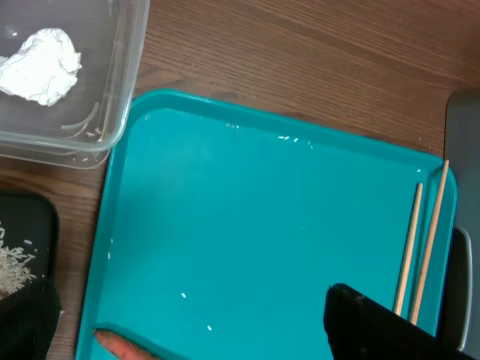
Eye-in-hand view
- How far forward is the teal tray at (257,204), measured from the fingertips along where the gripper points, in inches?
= 8.7
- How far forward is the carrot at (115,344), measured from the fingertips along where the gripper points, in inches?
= 4.9
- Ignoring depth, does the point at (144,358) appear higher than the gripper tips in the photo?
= no
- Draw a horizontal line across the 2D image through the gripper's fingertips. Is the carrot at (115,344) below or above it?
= below
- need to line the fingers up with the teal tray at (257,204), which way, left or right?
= right
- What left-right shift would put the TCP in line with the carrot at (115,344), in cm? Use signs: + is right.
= -7.0
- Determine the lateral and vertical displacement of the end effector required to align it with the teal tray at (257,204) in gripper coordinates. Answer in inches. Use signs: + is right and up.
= (2.6, -3.8)
